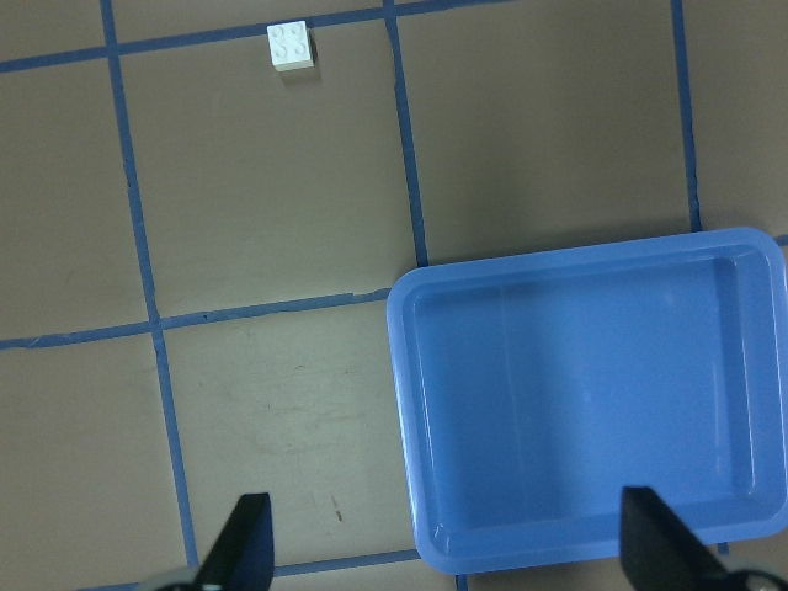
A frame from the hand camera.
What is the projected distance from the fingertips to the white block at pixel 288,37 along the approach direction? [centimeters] 33.7
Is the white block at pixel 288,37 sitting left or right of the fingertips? left
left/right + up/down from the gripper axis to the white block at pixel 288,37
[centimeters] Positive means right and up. [-10.4, 23.5]
